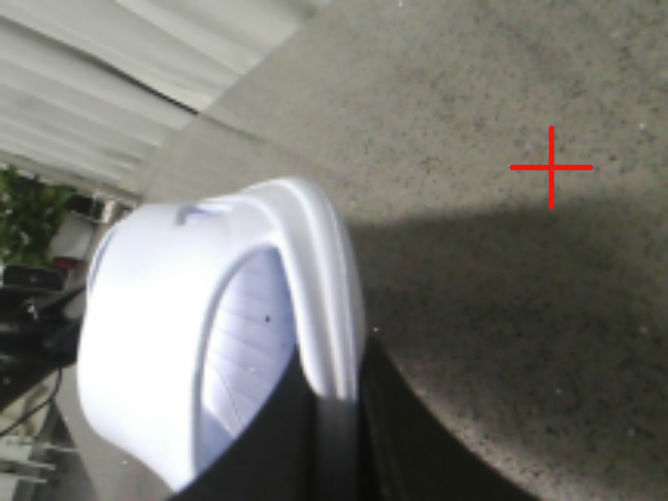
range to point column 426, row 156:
13.4 inches
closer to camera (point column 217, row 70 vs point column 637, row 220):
point column 637, row 220
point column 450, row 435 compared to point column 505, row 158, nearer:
point column 450, row 435
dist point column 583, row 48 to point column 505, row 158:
2.6 inches
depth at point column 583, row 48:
10.4 inches
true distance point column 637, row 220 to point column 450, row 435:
6.8 inches
